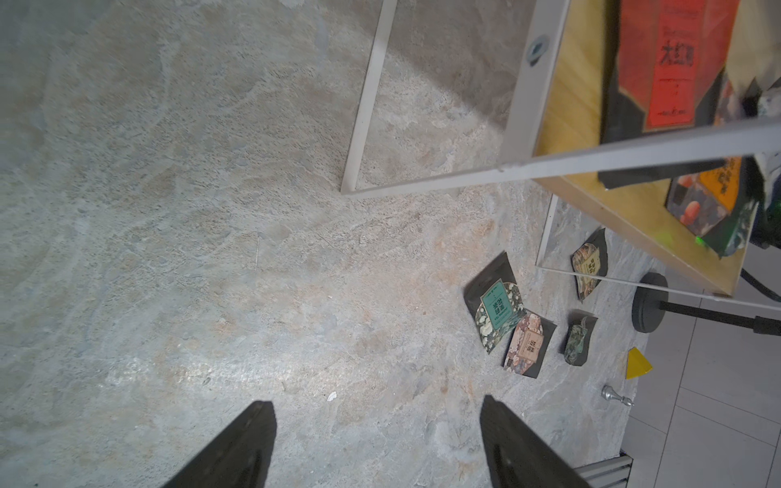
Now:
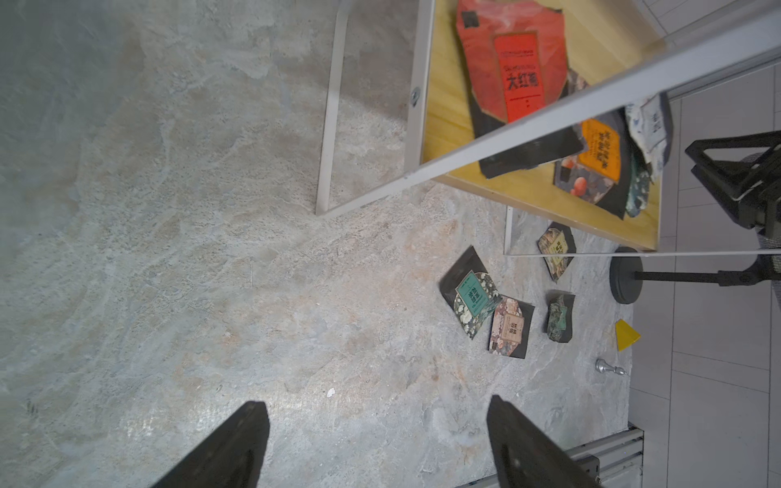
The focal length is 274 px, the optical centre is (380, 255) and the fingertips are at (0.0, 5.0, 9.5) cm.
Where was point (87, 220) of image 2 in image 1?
[54, 158]
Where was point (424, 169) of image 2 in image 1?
[536, 164]
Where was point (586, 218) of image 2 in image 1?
[685, 252]
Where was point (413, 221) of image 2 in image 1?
[447, 214]
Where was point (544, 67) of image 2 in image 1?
[705, 41]
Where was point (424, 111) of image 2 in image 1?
[551, 73]
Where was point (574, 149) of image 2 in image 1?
[707, 167]
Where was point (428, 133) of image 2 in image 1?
[550, 110]
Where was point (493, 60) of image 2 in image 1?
[652, 14]
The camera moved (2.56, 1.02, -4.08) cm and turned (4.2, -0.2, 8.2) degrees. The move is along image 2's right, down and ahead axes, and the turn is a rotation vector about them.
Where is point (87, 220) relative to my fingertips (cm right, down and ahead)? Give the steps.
In image 1: (54, 158)
Lens distortion: small
Without the rotation = (54, 158) rotated by (-4.2, 0.2, -8.2) degrees = (53, 226)
Parallax in x = 53 - 87 = -34 px
Pixels from centre = 53 - 380 = -327 px
Depth = (focal length * move right - pixels from centre * move ahead) / parallax = (274 * 2.56 - (-327) * (-4.08)) / (-34) = (701.44 - 1334.16) / (-34) = -632.72 / (-34) = 18.6 cm
Right of the camera = (x - centre x) * depth / focal length = (87 - 380) * 18.6 / 274 = -19.9 cm
Down from the camera = (y - centre y) * depth / focal length = (220 - 255) * 18.6 / 274 = -2.4 cm
Offset = (right, down, depth) - fingertips = (-19.9, -2.4, 18.6) - (0.0, 5.0, 9.5) = (-19.9, -7.4, 9.1) cm
Between the fingers? no
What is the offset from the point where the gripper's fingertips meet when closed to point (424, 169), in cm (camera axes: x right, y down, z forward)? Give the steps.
In image 1: (536, 164)
Lens distortion: small
Without the rotation = (536, 164) rotated by (-4.2, 0.2, -8.2) degrees = (521, 165)
Parallax in x = 521 - 424 = 97 px
Pixels from centre = 521 - 380 = 141 px
Depth = (focal length * move right - pixels from centre * move ahead) / parallax = (274 * 2.56 - 141 * (-4.08)) / 97 = (701.44 - (-575.28)) / 97 = 1276.72 / 97 = 13.2 cm
Right of the camera ~ 2.1 cm
Down from the camera ~ -3.9 cm
Offset = (right, down, depth) - fingertips = (2.1, -3.9, 13.2) - (0.0, 5.0, 9.5) = (2.1, -8.9, 3.7) cm
Between the fingers? no
